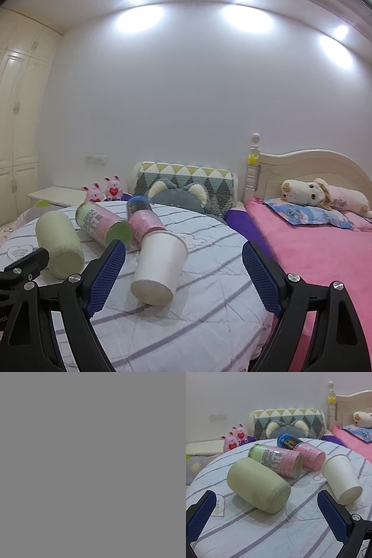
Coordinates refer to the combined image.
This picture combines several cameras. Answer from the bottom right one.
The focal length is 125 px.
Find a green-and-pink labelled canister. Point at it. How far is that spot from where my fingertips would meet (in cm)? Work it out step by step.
Where the fingertips would meet: at (265, 488), depth ~ 13.1 cm
Green-and-pink labelled canister: at (276, 460), depth ~ 27.9 cm
Forward = object depth - fingertip depth = 27.9 - 13.1 = 14.8 cm
Right of the fingertips ~ 2.3 cm
Down from the fingertips ~ -2.4 cm
Distance = sqrt(forward**2 + right**2 + down**2) = sqrt(14.8**2 + 2.3**2 + (-2.4)**2) = 15.2 cm
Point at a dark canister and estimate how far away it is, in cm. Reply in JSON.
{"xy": [289, 441], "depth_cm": 37.7}
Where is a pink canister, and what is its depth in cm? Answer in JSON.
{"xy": [309, 456], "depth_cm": 29.9}
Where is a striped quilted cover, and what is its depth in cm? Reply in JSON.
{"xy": [269, 534], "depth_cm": 16.2}
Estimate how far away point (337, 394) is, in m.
1.051
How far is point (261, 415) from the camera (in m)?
1.153
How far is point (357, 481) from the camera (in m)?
0.173
